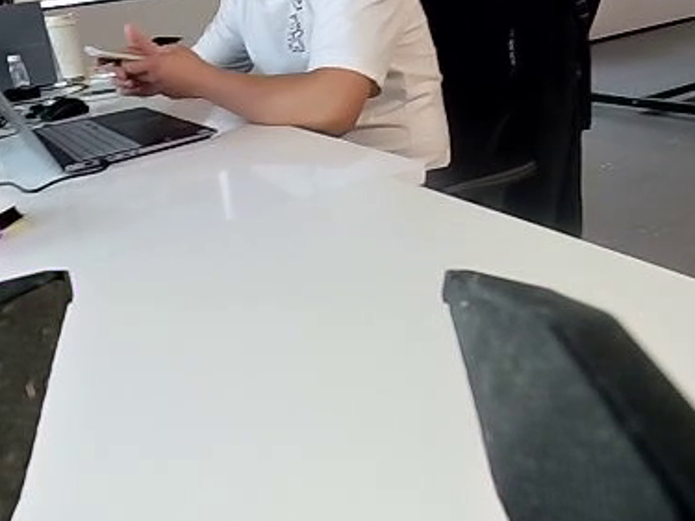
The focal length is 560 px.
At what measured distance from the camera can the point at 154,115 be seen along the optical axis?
0.952 metres

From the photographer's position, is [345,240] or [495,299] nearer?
[495,299]

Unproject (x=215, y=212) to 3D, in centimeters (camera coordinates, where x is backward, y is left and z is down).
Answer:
(-55.0, 13.2, -4.8)

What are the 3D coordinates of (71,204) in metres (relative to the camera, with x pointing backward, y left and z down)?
(-0.606, 0.314, -0.063)

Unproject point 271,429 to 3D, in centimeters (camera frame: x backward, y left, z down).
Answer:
(-27.7, 3.8, 8.4)

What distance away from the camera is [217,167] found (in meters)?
0.693

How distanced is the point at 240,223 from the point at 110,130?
0.488m

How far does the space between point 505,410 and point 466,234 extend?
0.390 m

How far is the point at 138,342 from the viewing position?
352mm

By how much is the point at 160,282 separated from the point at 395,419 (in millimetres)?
231

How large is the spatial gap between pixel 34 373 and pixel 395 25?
89.0cm

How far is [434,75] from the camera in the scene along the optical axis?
3.293ft

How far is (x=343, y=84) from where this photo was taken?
2.692ft

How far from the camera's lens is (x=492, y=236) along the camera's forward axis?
45.9 cm

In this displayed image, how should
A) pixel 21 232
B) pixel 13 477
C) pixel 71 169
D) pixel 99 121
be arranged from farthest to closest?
1. pixel 99 121
2. pixel 71 169
3. pixel 21 232
4. pixel 13 477

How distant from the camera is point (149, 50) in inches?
35.05

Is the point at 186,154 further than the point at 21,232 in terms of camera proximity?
Yes

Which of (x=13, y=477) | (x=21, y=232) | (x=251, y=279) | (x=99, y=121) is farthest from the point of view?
(x=99, y=121)

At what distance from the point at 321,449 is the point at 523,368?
0.663 feet

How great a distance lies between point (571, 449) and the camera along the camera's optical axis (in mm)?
69

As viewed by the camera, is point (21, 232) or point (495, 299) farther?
point (21, 232)

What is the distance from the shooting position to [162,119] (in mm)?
916

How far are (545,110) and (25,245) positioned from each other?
0.880 m
